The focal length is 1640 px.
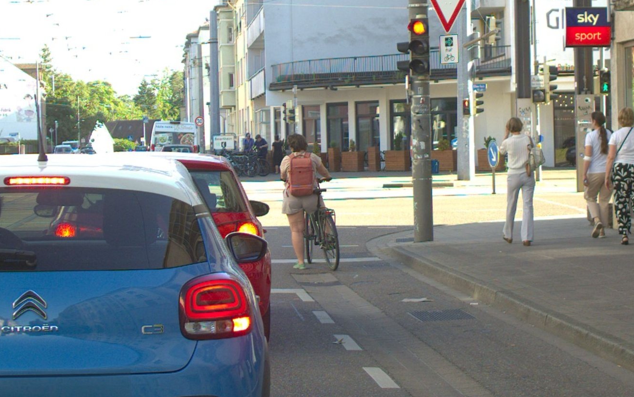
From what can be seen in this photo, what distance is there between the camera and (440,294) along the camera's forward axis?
54.3 feet

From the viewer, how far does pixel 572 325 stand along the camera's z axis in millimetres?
12781

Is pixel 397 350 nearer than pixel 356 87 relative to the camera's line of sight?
Yes

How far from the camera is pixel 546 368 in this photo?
36.2 ft

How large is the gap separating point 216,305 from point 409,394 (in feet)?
14.8

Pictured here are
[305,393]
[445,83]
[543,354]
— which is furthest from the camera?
[445,83]

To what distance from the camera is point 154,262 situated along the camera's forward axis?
5634mm

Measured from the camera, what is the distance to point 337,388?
410 inches

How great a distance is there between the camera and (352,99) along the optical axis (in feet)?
241

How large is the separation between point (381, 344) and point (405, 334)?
92 centimetres

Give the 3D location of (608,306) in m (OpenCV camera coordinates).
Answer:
(2.40, 0.88, 13.62)

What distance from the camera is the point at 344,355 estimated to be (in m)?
12.0

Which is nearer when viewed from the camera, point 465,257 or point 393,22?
point 465,257

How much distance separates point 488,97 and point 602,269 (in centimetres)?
4185

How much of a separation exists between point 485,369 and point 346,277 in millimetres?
8184

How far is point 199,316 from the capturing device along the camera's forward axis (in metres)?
5.66

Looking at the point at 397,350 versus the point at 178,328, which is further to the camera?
the point at 397,350

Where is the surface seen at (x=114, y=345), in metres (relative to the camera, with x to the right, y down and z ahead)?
(-0.69, 0.50, 5.59)

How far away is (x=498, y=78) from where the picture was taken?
211ft

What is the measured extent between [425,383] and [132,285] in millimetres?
5195

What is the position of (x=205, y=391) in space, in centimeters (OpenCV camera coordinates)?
(-38, 66, 563)

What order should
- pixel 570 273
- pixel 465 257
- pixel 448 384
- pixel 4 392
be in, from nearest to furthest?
1. pixel 4 392
2. pixel 448 384
3. pixel 570 273
4. pixel 465 257

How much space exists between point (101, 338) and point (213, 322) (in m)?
0.39
